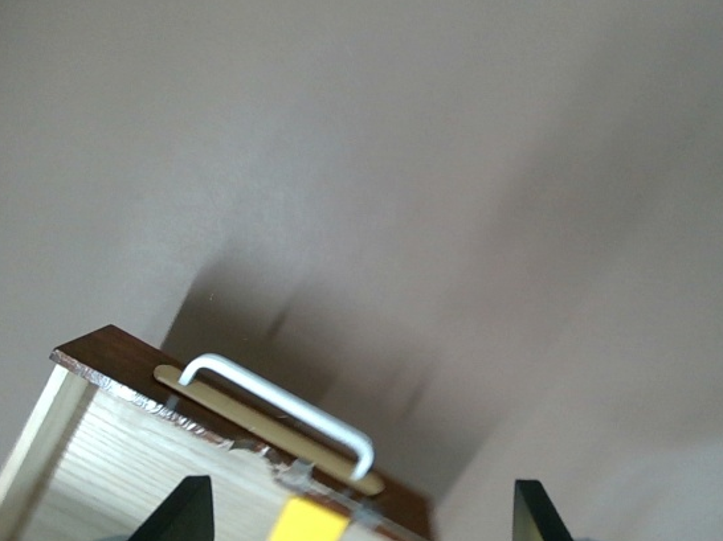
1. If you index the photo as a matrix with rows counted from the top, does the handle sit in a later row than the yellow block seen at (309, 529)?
No
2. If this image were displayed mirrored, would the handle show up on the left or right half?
Right
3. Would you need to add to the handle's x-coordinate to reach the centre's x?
Yes
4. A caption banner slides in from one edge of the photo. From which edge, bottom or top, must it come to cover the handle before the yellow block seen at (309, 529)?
Top
